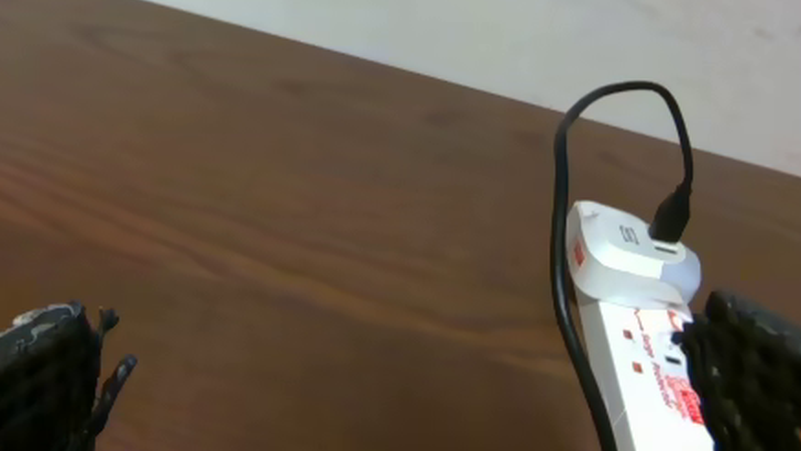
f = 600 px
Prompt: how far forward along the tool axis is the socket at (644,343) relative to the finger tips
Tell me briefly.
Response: Around 0.171 meters to go.

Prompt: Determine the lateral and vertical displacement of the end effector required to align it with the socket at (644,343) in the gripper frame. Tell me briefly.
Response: Go 0.138 meters right and 0.159 meters down.

